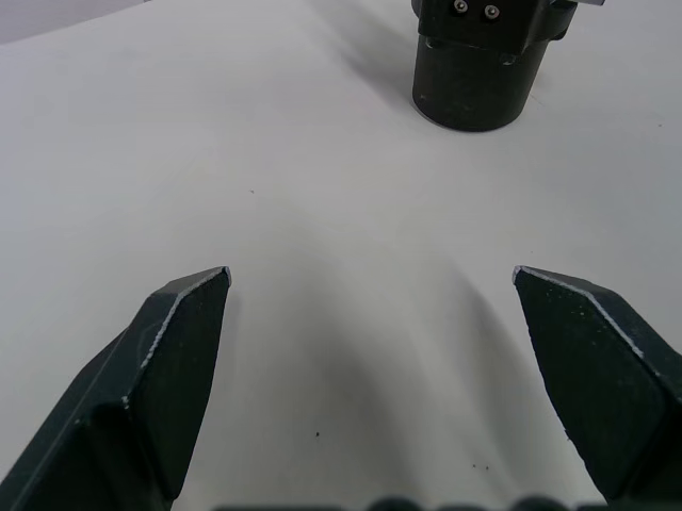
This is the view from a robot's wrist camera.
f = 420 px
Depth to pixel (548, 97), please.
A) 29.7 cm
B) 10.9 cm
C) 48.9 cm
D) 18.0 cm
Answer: D
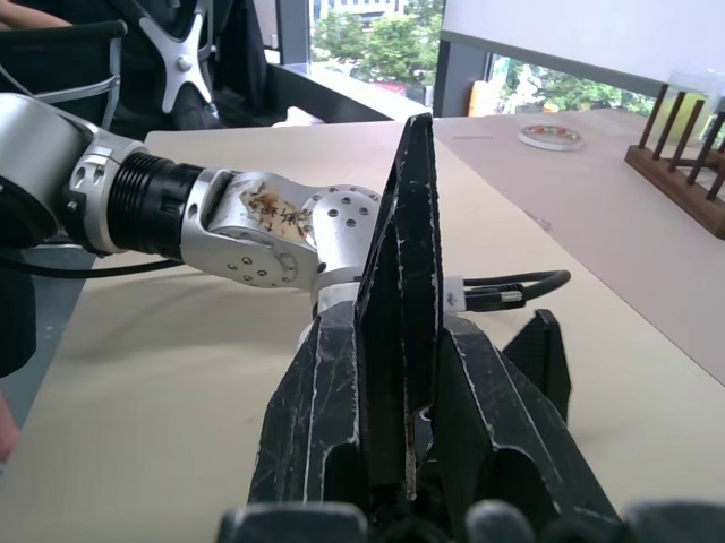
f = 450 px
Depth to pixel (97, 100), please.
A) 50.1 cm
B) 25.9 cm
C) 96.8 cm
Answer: C
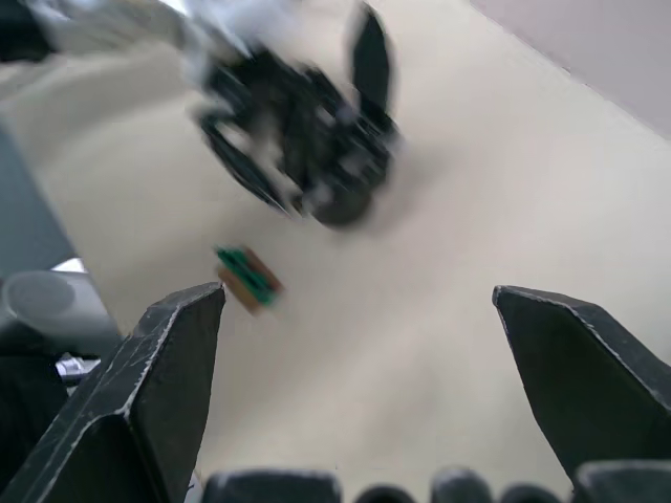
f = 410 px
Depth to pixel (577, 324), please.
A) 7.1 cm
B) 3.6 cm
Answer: A
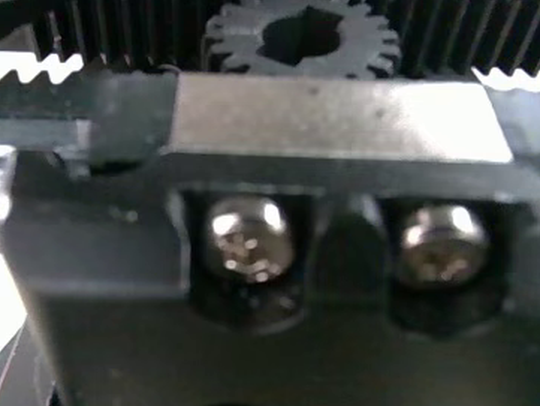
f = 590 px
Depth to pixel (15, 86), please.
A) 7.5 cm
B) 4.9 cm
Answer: B
